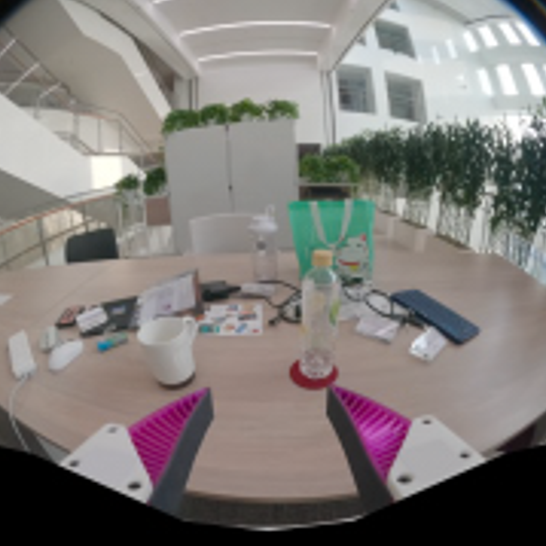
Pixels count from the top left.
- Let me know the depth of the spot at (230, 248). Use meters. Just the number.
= 1.25
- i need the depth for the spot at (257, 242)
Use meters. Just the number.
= 0.79
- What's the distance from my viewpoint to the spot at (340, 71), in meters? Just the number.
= 5.73
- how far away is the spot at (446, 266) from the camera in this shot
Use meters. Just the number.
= 0.95
